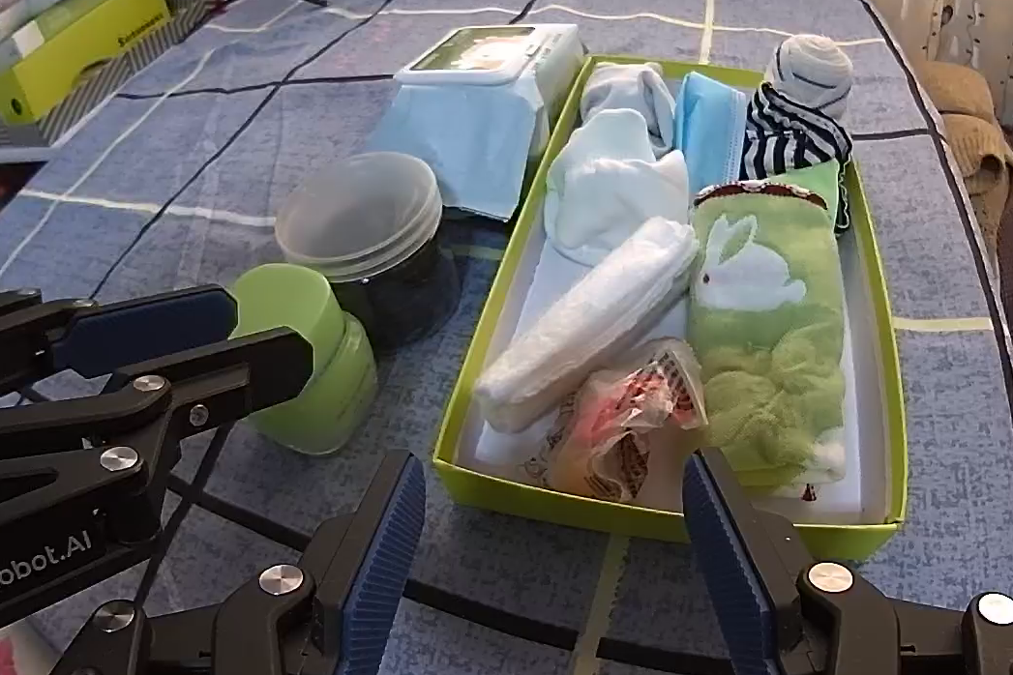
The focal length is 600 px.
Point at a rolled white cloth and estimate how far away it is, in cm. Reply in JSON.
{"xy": [601, 309], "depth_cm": 20.0}
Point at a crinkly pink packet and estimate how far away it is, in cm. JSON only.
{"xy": [630, 416], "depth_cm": 17.5}
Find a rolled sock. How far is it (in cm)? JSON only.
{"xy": [814, 68], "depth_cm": 25.5}
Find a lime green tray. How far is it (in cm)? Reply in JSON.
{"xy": [880, 329], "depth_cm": 20.5}
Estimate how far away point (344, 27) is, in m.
0.515
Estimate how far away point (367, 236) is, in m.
0.218
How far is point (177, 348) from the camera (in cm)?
15.0
